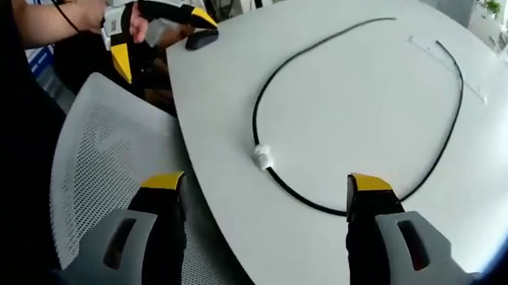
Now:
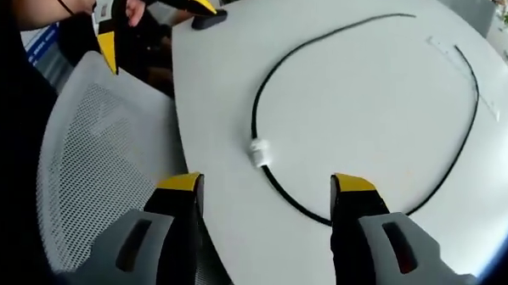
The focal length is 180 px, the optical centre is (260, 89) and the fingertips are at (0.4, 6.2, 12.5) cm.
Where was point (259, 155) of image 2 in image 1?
[264, 158]
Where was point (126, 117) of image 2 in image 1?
[133, 134]
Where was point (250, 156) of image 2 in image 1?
[255, 160]
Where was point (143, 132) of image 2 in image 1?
[150, 148]
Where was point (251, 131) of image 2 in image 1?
[253, 138]
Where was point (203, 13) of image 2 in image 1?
[206, 27]
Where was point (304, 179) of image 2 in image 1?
[309, 177]
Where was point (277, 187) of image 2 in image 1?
[284, 186]
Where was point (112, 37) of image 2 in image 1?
[125, 49]
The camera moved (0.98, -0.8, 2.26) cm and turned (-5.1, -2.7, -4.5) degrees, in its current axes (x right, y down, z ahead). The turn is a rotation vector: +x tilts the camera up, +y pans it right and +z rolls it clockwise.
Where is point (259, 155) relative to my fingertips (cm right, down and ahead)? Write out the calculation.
Match in image 1: (264, 158)
Lens distortion: small
With the camera's turn undone = (264, 158) rotated by (5.1, 2.7, 4.5) degrees = (268, 141)
Disparity in y = 141 − 155 = -14 px
Pixels from centre = 141 − 89 = 52 px
Depth = (focal length × move down − pixels from centre × move ahead) ÷ disparity = (180 × (-0.8) − 52 × 2.26) ÷ (-14) = (-144 − 117.52) ÷ (-14) = -261.52 ÷ (-14) = 18.7 cm
Right of the camera ≈ -0.1 cm
Down from the camera ≈ 7.2 cm
From the fingertips = (right, down, depth) − fingertips = (-0.1, 7.2, 18.7) − (0.4, 6.2, 12.5) = (-0.5, 1.0, 6.2) cm
Between the fingers? no
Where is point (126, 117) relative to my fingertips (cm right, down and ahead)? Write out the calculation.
Match in image 1: (133, 134)
Lens distortion: too large to triangulate
Depth by eye ≈ 21.1 cm
Right of the camera ≈ -20.0 cm
Down from the camera ≈ 4.2 cm
From the fingertips = (right, down, depth) − fingertips = (-20.0, 4.2, 21.1) − (0.4, 6.2, 12.5) = (-20.4, -2.0, 8.6) cm
Between the fingers? no
